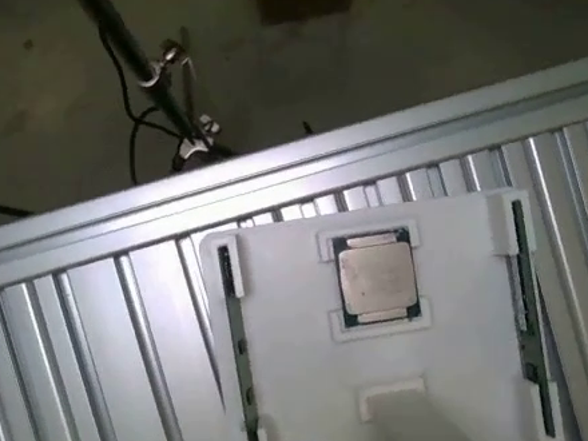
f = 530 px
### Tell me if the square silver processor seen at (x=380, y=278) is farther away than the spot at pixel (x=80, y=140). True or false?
False

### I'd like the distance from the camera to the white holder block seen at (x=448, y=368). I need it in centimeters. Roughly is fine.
About 31 cm from the camera.

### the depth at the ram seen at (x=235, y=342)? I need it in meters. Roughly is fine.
0.29 m or so.

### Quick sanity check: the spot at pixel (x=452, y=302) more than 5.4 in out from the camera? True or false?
True

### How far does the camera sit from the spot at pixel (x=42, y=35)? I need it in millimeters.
Somewhere near 1220 mm.

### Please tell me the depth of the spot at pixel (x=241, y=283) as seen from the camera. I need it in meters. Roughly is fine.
0.29 m, roughly.

